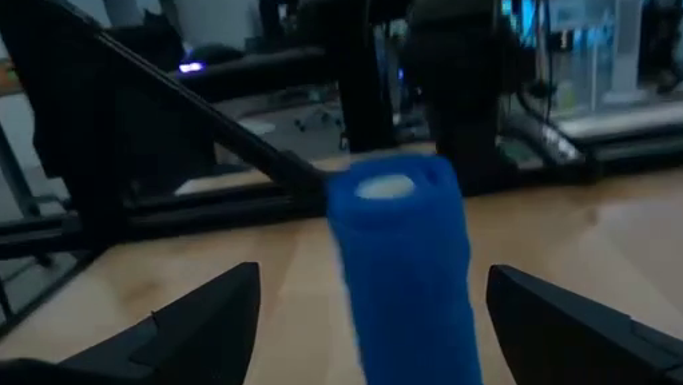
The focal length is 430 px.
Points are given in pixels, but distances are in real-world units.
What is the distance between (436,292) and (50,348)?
27.3 cm

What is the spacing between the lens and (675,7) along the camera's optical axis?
3.56 m

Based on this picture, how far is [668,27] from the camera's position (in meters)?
3.62

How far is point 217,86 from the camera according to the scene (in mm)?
808

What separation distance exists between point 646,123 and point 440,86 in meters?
0.23

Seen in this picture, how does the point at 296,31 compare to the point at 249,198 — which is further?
the point at 296,31

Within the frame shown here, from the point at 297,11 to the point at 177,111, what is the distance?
0.45 meters

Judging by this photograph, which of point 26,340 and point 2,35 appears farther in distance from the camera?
point 2,35

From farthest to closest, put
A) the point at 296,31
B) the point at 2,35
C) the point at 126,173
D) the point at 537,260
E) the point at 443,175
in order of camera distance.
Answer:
the point at 296,31 → the point at 126,173 → the point at 2,35 → the point at 537,260 → the point at 443,175

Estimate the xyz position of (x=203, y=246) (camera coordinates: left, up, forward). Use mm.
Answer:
(125, -49, 388)

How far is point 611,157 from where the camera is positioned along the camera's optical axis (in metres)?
0.37

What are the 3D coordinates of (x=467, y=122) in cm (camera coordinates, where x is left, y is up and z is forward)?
(-10.3, 5.8, 36.0)

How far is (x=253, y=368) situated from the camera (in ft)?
0.75

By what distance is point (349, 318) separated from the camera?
9.96 inches

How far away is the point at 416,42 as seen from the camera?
13.43 inches

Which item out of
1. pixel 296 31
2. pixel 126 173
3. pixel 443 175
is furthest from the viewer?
pixel 296 31

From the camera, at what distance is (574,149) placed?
371 mm

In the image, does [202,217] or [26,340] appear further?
[202,217]

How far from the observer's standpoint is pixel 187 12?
478.6 centimetres

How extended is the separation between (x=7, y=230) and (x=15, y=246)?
0.05 m

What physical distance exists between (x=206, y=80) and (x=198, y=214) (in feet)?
1.50

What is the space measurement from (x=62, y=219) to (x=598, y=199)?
53.9 centimetres

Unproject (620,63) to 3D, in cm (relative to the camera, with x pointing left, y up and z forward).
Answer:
(-219.3, 101.3, 344.0)
